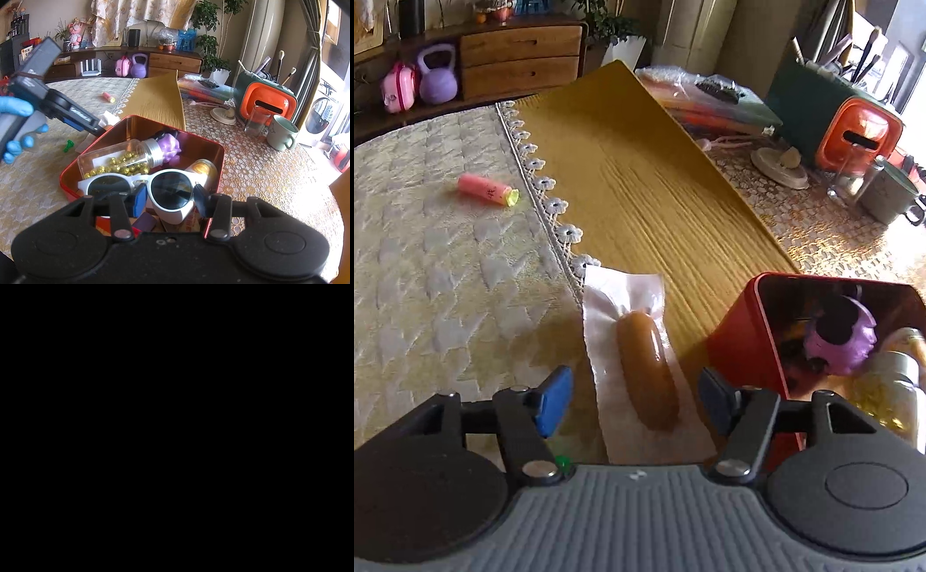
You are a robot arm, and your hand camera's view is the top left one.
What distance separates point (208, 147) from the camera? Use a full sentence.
Seen from the camera, point (208, 147) lies at a depth of 272 mm.
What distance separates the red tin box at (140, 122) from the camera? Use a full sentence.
Seen from the camera, the red tin box at (140, 122) lies at a depth of 294 mm.
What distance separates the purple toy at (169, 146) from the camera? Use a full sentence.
Seen from the camera, the purple toy at (169, 146) lies at a depth of 256 mm.
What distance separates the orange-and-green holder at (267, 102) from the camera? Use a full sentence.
Seen from the camera, the orange-and-green holder at (267, 102) lies at a depth of 408 mm.
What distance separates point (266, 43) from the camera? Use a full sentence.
Seen from the camera, point (266, 43) lies at a depth of 1149 mm.
